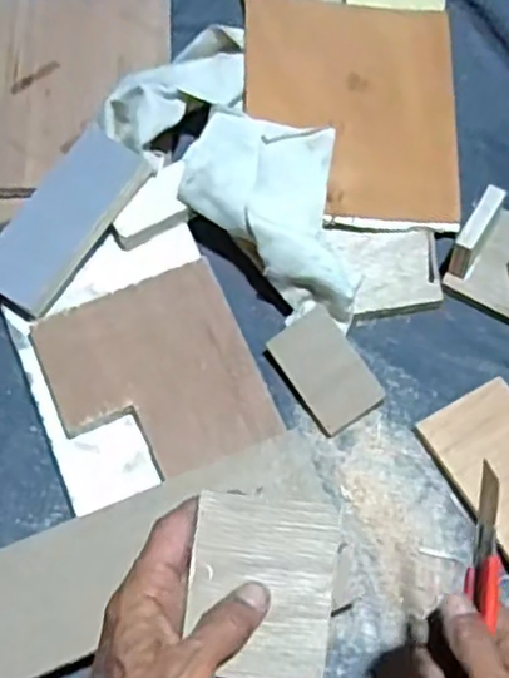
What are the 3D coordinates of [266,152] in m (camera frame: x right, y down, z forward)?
(0.011, -0.140, 0.610)

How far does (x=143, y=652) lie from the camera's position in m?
0.316

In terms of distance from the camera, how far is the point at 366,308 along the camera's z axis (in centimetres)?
59.4

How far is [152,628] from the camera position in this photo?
1.074 feet

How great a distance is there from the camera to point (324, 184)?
0.603 metres

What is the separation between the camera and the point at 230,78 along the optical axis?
2.169 ft

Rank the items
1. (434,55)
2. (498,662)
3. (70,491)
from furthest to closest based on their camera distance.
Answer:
1. (434,55)
2. (70,491)
3. (498,662)

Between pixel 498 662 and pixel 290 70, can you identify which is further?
pixel 290 70

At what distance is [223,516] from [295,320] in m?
0.252

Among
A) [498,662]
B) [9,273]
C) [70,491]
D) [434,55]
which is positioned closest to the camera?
[498,662]

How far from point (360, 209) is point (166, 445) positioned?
243 mm

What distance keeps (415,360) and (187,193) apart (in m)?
0.216

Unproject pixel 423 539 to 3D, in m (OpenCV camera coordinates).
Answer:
(0.121, 0.145, 0.529)

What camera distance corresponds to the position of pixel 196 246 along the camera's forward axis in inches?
24.65

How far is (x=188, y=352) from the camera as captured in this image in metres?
0.564

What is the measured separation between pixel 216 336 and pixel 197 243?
0.091 metres

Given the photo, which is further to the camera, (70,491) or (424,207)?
(424,207)

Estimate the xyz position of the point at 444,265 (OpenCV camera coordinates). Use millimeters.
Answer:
(152, -58, 610)

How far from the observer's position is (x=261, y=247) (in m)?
0.578

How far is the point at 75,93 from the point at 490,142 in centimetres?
35.2

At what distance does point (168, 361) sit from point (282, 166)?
0.176 metres

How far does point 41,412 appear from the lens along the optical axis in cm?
56.6

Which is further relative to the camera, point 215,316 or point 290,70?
point 290,70
